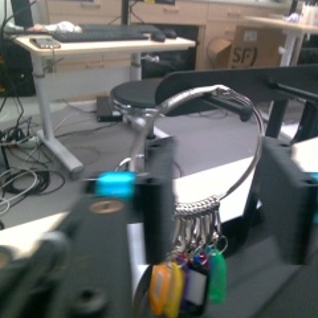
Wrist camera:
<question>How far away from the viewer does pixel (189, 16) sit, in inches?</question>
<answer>Roughly 92.2 in.</answer>
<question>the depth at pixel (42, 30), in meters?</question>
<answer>I'd say 1.344 m.</answer>
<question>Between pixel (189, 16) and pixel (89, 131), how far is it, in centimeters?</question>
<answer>Looks like 128.2 cm.</answer>
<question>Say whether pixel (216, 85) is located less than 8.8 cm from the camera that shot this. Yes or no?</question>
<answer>no</answer>
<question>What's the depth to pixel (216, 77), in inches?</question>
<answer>Maybe 6.8 in.</answer>
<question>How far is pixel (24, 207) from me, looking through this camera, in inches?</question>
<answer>I'd say 52.0 in.</answer>
